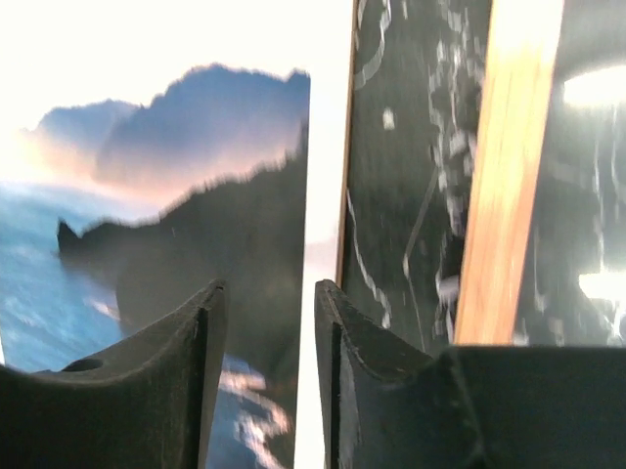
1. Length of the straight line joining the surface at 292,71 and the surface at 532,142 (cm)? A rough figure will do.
10 cm
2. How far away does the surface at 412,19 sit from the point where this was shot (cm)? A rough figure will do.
16 cm
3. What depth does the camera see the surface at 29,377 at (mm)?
40 mm
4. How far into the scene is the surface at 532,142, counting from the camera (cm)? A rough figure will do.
15 cm
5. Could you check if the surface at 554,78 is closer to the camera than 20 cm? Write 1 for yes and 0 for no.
1
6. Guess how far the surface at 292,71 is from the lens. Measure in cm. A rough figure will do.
18 cm
